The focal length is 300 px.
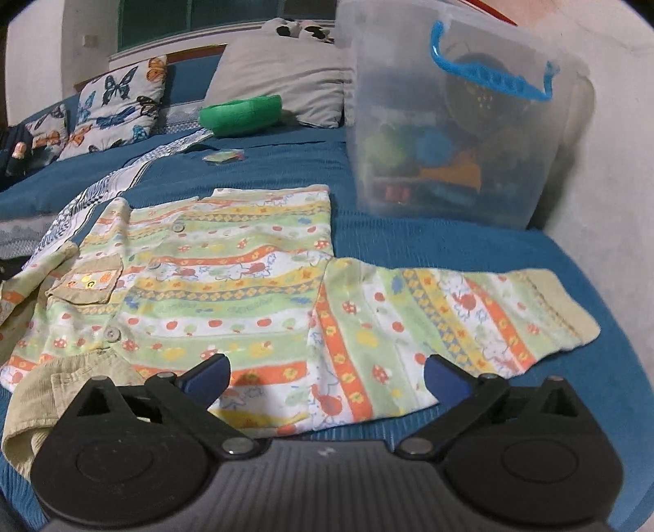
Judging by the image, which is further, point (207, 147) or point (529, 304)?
point (207, 147)

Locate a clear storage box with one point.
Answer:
(453, 135)

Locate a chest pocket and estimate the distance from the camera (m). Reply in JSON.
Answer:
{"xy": [88, 282], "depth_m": 0.229}

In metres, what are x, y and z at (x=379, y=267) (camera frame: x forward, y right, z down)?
(0.260, 0.044, -0.014)

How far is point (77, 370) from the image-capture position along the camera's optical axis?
0.467 ft

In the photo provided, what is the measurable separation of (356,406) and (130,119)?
149.1 centimetres

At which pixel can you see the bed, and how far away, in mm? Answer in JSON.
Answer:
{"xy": [286, 172], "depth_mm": 449}

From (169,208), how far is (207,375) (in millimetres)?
323

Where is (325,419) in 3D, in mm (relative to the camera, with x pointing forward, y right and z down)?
(136, -1, 65)

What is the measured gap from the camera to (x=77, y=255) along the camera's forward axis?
0.268 metres

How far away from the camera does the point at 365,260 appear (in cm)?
26.7

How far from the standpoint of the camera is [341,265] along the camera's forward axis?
9.23 inches

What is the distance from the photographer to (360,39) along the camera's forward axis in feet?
0.817

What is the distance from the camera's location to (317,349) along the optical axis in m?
0.174

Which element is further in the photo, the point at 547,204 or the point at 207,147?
the point at 207,147

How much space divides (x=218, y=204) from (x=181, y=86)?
1232 millimetres

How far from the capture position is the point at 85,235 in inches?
12.38

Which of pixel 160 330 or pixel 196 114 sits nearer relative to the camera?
pixel 160 330

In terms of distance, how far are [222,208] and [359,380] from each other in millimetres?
259

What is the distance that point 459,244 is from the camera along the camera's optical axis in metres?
0.300
